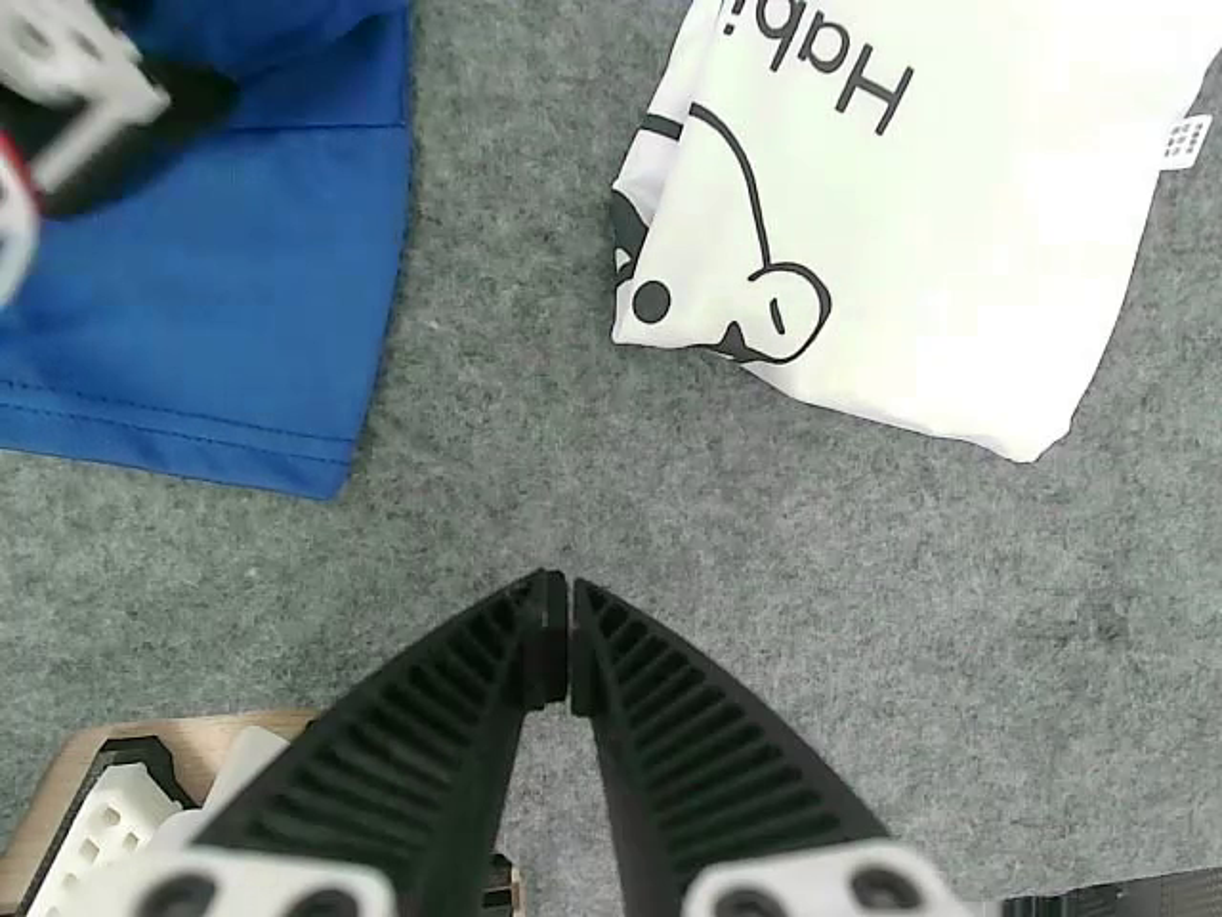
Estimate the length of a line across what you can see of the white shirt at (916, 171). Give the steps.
True size ≈ 14.0 cm
Opposite edges: (657, 89), (1138, 241)
Size in pixels = sqrt((1138 - 657)^2 + (241 - 89)^2) = 504 px
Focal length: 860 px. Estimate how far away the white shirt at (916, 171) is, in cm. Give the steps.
Depth = focal length * true size / size in pixels = 860 * 14.0 / 504 = 23.9 cm
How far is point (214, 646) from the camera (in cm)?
24.5
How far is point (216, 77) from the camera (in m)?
0.199
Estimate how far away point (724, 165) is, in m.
0.223
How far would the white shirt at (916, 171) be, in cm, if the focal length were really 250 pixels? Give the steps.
Depth = focal length * true size / size in pixels = 250 * 14.0 / 504 = 6.9 cm
